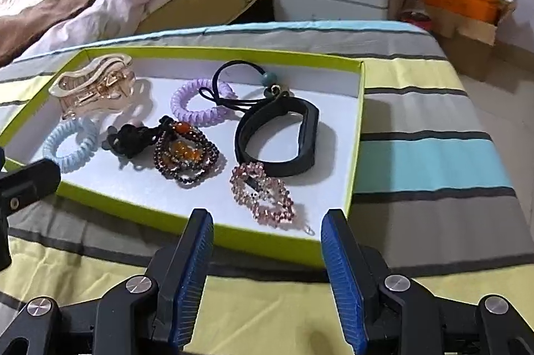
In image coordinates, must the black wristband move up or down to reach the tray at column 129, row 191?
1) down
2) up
1

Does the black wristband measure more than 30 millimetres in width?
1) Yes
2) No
1

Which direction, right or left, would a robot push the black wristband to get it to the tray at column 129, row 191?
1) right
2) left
2

